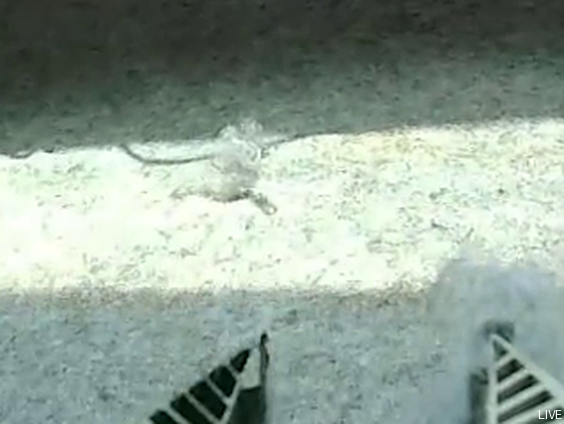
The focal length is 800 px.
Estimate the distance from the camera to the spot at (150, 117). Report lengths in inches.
The z-distance from the camera to the spot at (150, 117) is 14.6 inches.
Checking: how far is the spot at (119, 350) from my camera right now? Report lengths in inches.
Seen from the camera, the spot at (119, 350) lies at a depth of 11.2 inches.
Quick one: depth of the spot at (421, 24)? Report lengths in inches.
The spot at (421, 24) is at a depth of 15.5 inches.
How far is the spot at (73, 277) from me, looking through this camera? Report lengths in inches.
In this image, the depth of the spot at (73, 277) is roughly 12.2 inches.
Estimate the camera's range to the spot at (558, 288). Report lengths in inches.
In this image, the depth of the spot at (558, 288) is roughly 10.8 inches.
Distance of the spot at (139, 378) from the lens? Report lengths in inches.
Looking through the camera, the spot at (139, 378) is about 10.8 inches away.
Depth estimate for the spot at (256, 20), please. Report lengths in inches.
In this image, the depth of the spot at (256, 20) is roughly 16.3 inches.
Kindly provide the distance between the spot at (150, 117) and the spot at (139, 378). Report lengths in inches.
Taking depth into account, the spot at (150, 117) and the spot at (139, 378) are 5.5 inches apart.
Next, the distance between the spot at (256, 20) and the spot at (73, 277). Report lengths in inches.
The actual distance between the spot at (256, 20) and the spot at (73, 277) is close to 6.9 inches.
